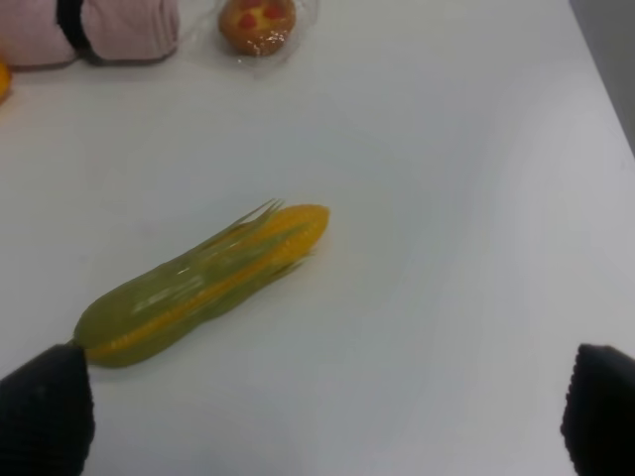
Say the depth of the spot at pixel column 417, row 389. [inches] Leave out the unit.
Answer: 15.1
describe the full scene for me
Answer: A toy-looking ear of corn with green husk and yellow kernels lies diagonally on a plain white surface. Along the top edge there's a rolled pink cloth with a dark band, a round brown item with red spots in clear plastic, and a bit of something orange at the far left. Dark gripper tips show at the lower left and right edges.
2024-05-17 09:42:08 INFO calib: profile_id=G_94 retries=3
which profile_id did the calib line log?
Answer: The logged profile_id is G_94.
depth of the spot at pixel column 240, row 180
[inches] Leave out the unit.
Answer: 19.3
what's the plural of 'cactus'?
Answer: It's 'cacti', though 'cactuses' is also accepted.
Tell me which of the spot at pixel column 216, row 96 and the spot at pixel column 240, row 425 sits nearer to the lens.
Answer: spot at pixel column 240, row 425
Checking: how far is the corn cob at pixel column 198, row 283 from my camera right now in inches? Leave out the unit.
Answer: 15.3
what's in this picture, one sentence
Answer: A partly husked ear of corn on a white surface between two dark gripper tips, with a few other items cut off along the top and left edges.
